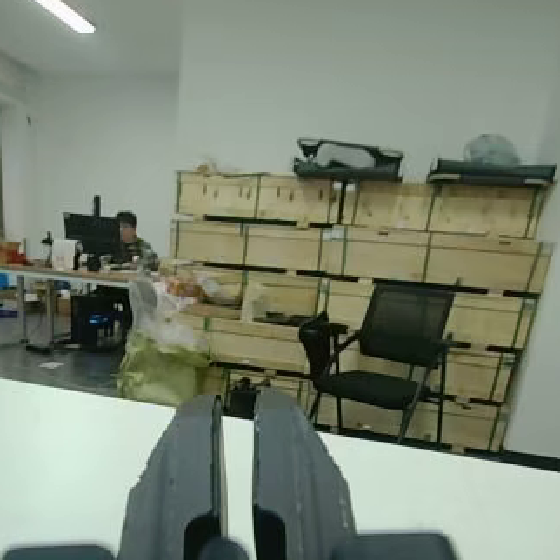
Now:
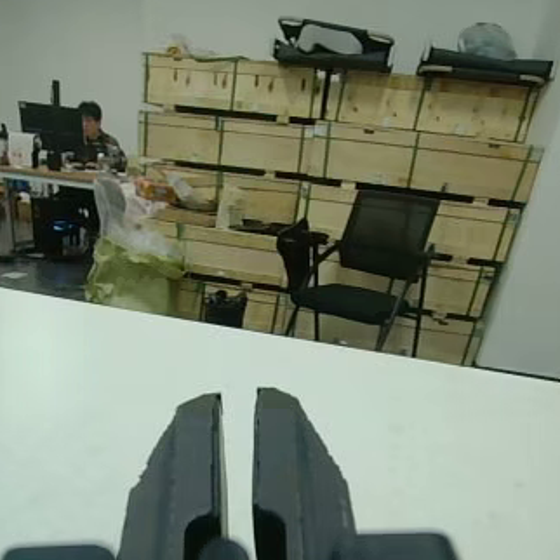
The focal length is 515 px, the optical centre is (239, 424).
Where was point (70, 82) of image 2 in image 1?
[110, 197]
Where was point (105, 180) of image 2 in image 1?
[138, 279]
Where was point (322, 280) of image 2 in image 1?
[343, 368]
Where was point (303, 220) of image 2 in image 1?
[323, 312]
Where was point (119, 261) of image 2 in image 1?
[149, 352]
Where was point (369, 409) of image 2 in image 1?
[388, 504]
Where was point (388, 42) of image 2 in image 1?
[398, 156]
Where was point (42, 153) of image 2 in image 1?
[83, 257]
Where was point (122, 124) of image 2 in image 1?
[156, 231]
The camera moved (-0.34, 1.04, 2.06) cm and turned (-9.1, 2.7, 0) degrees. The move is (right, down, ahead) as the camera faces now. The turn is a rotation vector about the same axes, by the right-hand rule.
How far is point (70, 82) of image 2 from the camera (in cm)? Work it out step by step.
In image 1: (110, 197)
Lens distortion: small
With the camera's turn undone = (110, 197) rotated by (9.1, -2.7, 0) degrees = (71, 87)
Parallax in y = 87 - 82 = 5 px, too small to triangulate
Depth ~ 402.2 cm
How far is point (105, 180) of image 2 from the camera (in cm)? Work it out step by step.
In image 1: (138, 279)
Lens distortion: small
With the camera's turn undone = (138, 279) rotated by (9.1, -2.7, 0) degrees = (105, 184)
Parallax in y = 184 - 180 = 4 px, too small to triangulate
Depth ~ 247.2 cm
